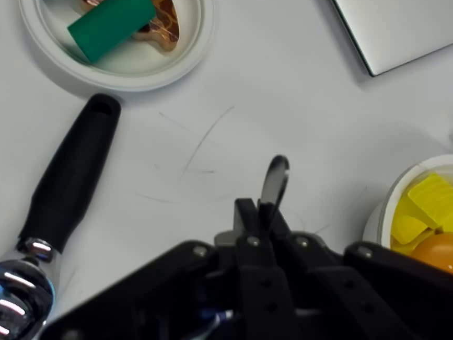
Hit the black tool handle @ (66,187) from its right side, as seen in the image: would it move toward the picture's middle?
No.

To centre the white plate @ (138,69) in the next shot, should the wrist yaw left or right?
Left.

